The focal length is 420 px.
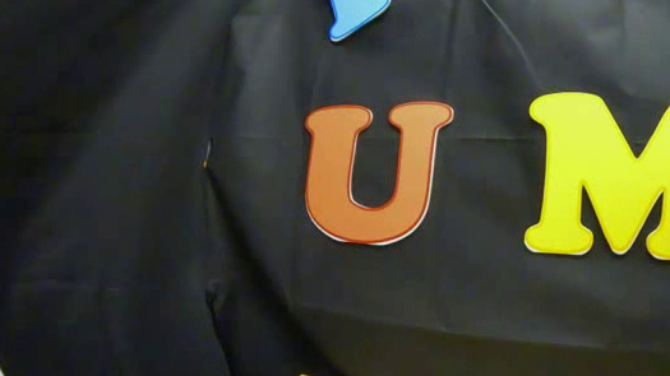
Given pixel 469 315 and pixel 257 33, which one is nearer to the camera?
pixel 469 315

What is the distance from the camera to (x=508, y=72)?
0.317 m

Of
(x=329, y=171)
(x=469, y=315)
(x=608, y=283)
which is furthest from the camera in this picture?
(x=329, y=171)

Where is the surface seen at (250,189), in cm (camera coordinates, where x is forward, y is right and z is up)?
(44.7, -9.5, 0.1)

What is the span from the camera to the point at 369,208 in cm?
38.2

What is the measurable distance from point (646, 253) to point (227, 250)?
0.417 m

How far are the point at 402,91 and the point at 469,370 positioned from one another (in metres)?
0.302

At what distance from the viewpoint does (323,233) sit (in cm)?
40.4

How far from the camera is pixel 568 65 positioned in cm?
28.5

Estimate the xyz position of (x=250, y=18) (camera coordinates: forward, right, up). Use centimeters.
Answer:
(47.0, -12.9, 23.3)

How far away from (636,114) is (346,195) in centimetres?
27.1

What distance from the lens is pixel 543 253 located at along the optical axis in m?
0.287

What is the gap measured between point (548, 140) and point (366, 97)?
7.43 inches

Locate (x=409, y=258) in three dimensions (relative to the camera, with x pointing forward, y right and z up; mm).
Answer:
(349, 64, -69)

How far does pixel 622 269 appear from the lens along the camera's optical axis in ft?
0.815

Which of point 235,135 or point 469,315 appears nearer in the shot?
point 469,315

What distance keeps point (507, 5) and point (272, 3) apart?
28.8cm

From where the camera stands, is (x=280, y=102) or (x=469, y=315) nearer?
(x=469, y=315)

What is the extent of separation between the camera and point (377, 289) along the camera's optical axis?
0.363 meters

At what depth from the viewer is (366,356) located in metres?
0.366

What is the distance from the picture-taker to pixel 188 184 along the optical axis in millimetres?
435

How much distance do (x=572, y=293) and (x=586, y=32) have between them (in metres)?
0.260

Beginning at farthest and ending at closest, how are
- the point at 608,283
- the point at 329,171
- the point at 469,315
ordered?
the point at 329,171, the point at 469,315, the point at 608,283
